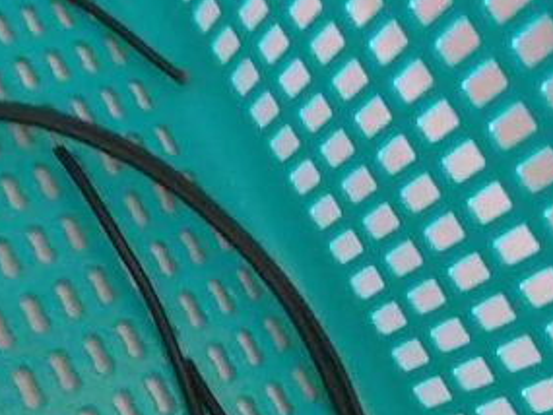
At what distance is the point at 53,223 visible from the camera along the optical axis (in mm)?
185

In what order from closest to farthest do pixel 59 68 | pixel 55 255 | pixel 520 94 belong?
pixel 520 94, pixel 55 255, pixel 59 68

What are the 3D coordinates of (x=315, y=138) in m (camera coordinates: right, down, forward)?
(0.010, -0.017, 0.195)

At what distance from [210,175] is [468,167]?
2.73 inches

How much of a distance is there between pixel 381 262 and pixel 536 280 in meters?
0.04

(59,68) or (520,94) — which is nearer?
(520,94)

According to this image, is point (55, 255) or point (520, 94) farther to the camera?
point (55, 255)

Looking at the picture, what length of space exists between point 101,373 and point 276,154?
7.3cm

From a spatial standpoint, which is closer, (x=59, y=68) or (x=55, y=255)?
(x=55, y=255)

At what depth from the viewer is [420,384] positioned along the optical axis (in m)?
0.19

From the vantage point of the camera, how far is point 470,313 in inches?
6.92

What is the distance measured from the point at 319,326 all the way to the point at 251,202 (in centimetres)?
3.8

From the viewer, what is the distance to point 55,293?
0.584 feet

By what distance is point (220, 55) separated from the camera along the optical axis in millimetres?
211

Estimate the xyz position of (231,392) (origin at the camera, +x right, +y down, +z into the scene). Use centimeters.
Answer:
(-1.1, 4.6, 18.5)

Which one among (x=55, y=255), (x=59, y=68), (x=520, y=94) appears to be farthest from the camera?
(x=59, y=68)

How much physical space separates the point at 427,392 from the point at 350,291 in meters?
0.03

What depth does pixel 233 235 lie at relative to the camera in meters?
0.20

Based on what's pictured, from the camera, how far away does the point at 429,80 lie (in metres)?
0.17

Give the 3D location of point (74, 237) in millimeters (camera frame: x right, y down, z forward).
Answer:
(-50, 8, 186)

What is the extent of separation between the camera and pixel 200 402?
179 mm

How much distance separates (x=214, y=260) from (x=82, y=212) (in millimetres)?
36

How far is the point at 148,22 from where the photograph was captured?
218 mm
